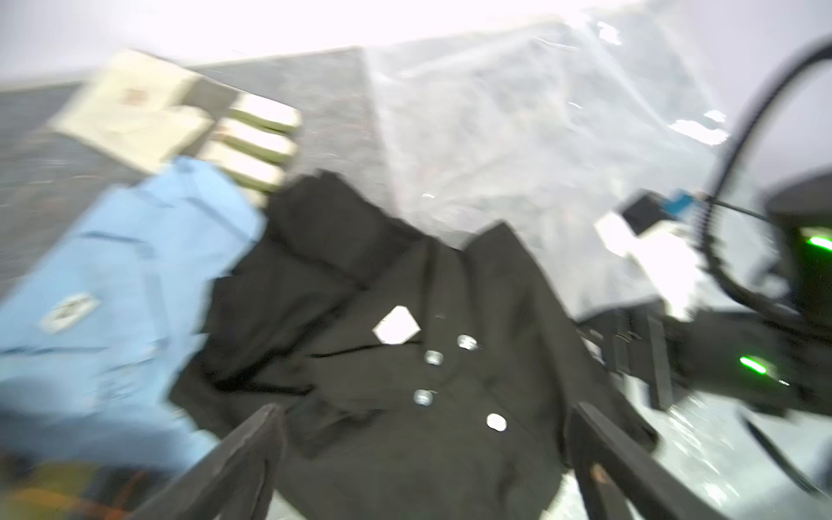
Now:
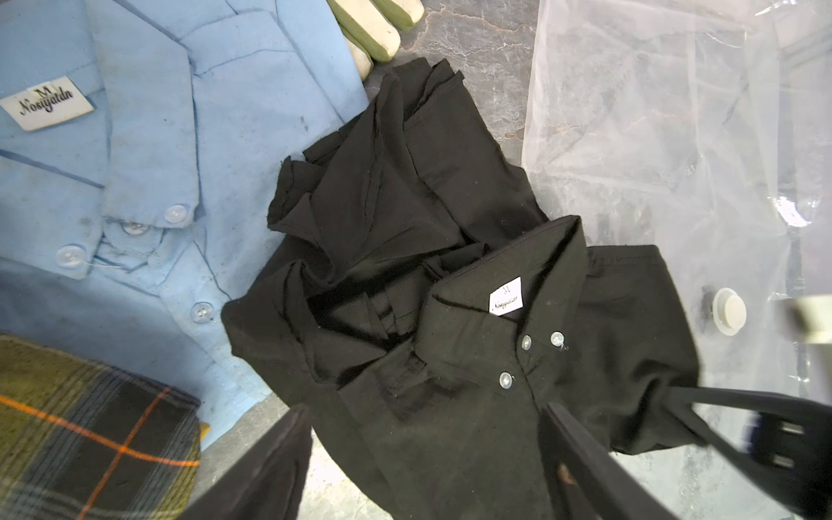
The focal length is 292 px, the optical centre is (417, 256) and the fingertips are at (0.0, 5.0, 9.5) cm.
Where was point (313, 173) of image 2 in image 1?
[231, 284]
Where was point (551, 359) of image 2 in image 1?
[469, 363]
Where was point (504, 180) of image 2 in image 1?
[385, 231]
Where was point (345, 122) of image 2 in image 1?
[253, 243]
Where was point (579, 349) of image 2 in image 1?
[485, 342]
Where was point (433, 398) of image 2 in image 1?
[343, 432]
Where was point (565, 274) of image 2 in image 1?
[442, 284]
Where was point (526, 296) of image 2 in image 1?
[418, 318]
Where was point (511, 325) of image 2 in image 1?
[413, 346]
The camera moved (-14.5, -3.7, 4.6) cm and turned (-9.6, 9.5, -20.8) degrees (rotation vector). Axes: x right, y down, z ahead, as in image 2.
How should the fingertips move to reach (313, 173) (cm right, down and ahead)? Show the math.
In image 1: (231, 284)
Lens distortion: small
With the camera's turn undone = (231, 284) rotated by (9.6, -9.5, 20.8) degrees = (163, 148)
Disparity in x = 163 - 313 = -150 px
Pixels from centre = 163 - 417 = -254 px
Depth = (focal length * move right - pixels from centre * move ahead) / disparity = (292 * (-14.5) - (-254) * 4.6) / (-150) = (-4234 - (-1168.4)) / (-150) = -3065.6 / (-150) = 20.4 cm
Right of the camera ≈ -7.3 cm
Down from the camera ≈ -5.4 cm
Offset = (right, down, depth) - fingertips = (-7.3, -5.4, 20.4) - (0.0, 5.0, 9.5) = (-7.3, -10.4, 10.9) cm
If I closed now, would that point be between the fingertips? no
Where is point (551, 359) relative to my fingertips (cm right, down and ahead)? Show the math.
In image 1: (469, 363)
Lens distortion: small
With the camera's turn undone = (469, 363) rotated by (9.6, -9.5, 20.8) degrees = (389, 313)
Disparity in x = 389 - 551 = -162 px
Pixels from centre = 389 - 417 = -28 px
Depth = (focal length * move right - pixels from centre * move ahead) / disparity = (292 * (-14.5) - (-28) * 4.6) / (-162) = (-4234 - (-128.8)) / (-162) = -4105.2 / (-162) = 25.3 cm
Right of the camera ≈ 11.7 cm
Down from the camera ≈ 8.4 cm
Offset = (right, down, depth) - fingertips = (11.7, 8.4, 25.3) - (0.0, 5.0, 9.5) = (11.7, 3.4, 15.8) cm
If I closed now, would that point be between the fingertips? no
